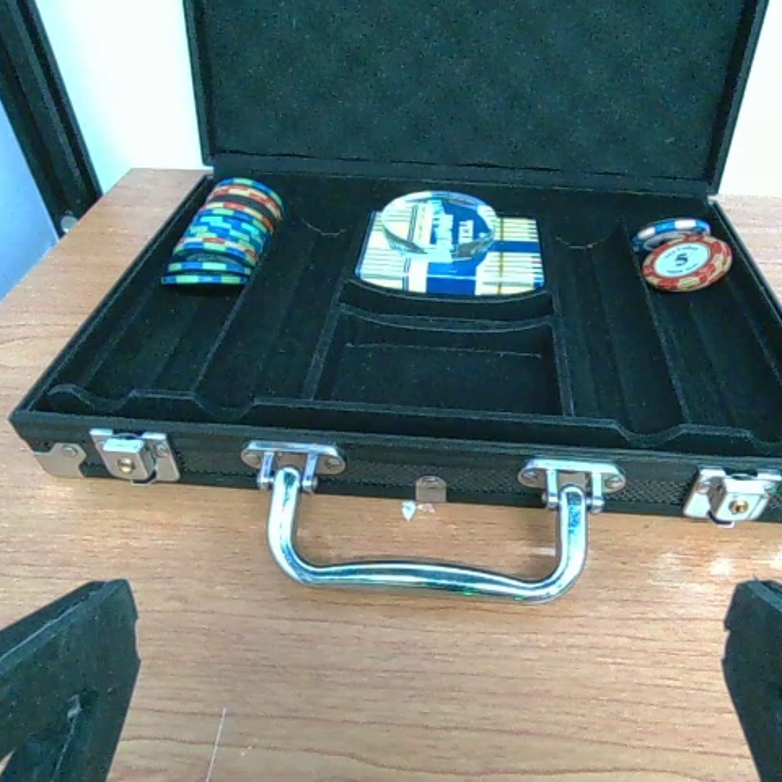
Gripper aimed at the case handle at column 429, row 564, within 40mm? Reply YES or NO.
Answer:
NO
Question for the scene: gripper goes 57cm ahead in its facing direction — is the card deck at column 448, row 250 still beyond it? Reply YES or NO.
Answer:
NO
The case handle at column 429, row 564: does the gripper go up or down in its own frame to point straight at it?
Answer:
down
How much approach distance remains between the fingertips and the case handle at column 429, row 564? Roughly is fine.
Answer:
9cm
